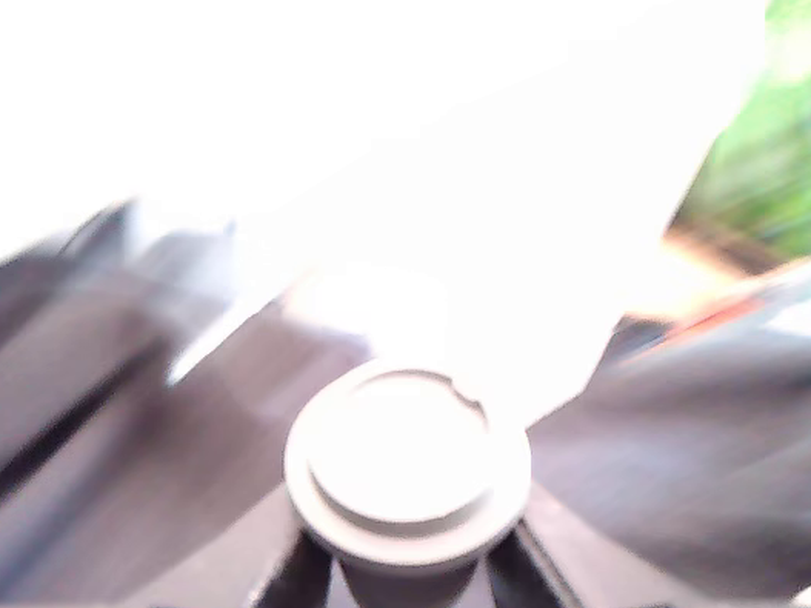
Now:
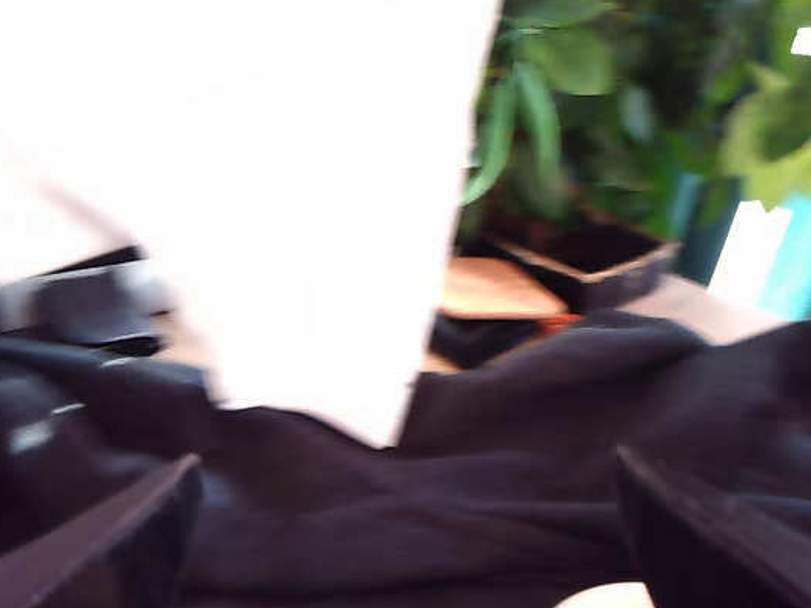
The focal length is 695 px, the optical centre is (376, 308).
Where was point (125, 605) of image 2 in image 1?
on the gripper
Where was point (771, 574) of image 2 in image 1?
on the gripper
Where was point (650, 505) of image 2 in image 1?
on the gripper
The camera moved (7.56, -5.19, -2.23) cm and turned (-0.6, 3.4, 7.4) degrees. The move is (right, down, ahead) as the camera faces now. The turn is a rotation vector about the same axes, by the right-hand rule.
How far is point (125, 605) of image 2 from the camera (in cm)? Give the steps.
In image 1: it moves with the camera, so can't triangulate
Depth ≈ 10.3 cm
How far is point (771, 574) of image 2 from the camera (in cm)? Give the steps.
In image 1: it moves with the camera, so can't triangulate
Depth ≈ 8.6 cm
